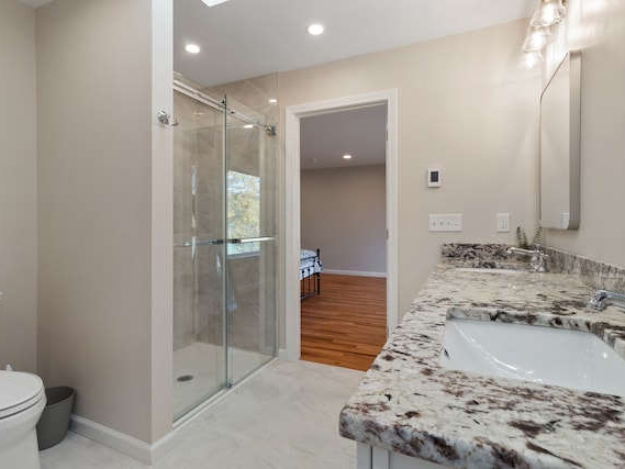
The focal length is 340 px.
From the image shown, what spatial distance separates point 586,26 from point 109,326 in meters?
2.66

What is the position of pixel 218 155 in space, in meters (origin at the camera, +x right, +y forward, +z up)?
(-0.72, 2.54, 0.60)

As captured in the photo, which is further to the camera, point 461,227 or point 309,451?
point 461,227

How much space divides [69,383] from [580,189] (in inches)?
111

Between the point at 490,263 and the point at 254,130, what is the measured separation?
2.05m

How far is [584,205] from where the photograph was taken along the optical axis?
1531 millimetres

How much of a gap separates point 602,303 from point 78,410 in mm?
2363

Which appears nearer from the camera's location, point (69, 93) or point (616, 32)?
point (616, 32)

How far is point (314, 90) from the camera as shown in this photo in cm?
276

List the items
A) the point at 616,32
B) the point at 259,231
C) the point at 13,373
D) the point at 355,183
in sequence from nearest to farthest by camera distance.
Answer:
the point at 616,32, the point at 13,373, the point at 259,231, the point at 355,183

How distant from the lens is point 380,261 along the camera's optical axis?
744cm

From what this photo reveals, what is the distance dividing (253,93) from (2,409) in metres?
2.66

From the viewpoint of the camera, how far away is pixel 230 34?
7.58 ft

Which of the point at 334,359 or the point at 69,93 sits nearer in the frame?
the point at 69,93

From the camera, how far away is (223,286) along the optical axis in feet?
8.44

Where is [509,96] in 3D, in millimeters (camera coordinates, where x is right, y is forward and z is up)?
(1291, 2252, 911)

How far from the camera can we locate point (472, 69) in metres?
2.32

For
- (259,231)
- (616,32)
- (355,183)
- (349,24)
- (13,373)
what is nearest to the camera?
(616,32)

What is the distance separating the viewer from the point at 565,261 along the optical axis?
169 centimetres

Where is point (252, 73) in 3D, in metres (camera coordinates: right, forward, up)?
(-0.52, 2.90, 1.39)

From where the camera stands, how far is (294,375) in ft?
8.49

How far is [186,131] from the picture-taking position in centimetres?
238

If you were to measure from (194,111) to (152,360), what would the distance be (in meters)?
1.67
